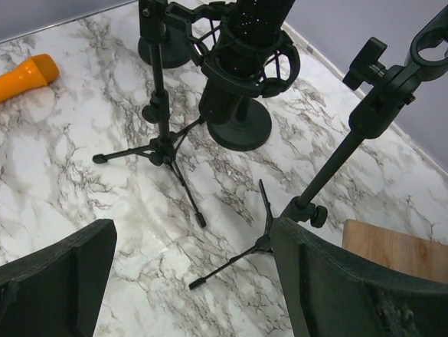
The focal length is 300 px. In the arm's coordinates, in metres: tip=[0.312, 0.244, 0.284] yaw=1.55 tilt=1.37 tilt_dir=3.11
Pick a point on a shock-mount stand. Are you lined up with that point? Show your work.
Shock-mount stand: at (394, 84)
Going straight down, the gripper lands at: (184, 302)
Offset right in the picture ≈ 0.099 m
Offset up in the picture ≈ 0.060 m
Picture right, in the arm's axes = (cos(yaw), sin(yaw)) = (cos(1.55), sin(1.55)) = (0.021, 1.000)
Picture up, in the arm's axes = (-sin(yaw), cos(yaw)) = (-1.000, 0.021)
Move = offset right × picture right + offset up × picture up = 0.099 × (0.021, 1.000) + 0.060 × (-1.000, 0.021) = (-0.058, 0.100) m
New position = tip + move = (0.312, 0.244) + (-0.058, 0.100) = (0.254, 0.344) m
Length of the move = √((-0.058)² + 0.100²) = 0.116 m
Lined up (within 0.02 m)? 0.116 ≥ 0.02, so no
